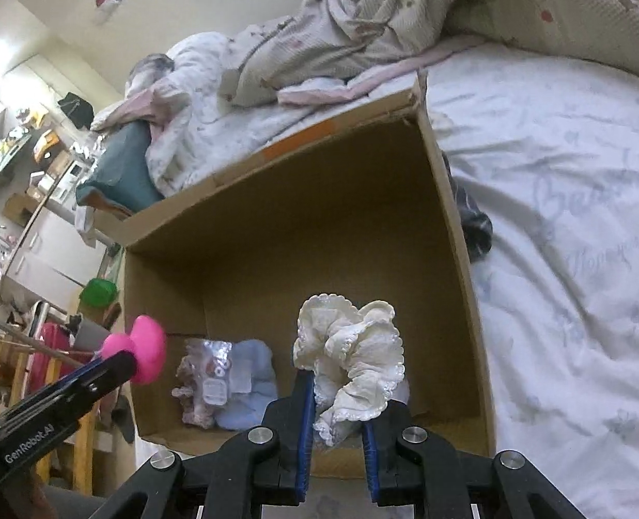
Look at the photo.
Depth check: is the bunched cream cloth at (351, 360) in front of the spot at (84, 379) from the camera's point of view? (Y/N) Y.
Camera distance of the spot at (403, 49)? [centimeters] 49.9
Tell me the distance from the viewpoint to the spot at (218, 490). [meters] 0.053
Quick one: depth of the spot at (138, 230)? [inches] 11.5
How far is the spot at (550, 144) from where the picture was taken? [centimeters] 25.1
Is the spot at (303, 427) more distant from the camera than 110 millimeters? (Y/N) N.
